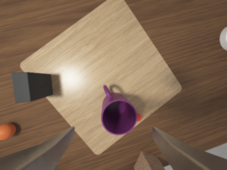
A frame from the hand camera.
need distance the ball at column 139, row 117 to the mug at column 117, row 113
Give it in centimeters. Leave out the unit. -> 7.0
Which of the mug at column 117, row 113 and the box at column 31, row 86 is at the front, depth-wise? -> box
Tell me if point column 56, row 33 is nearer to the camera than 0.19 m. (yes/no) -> No.
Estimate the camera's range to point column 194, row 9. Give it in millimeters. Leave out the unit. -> 326
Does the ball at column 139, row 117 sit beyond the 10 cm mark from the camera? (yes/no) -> Yes.
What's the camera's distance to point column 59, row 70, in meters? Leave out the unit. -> 0.300
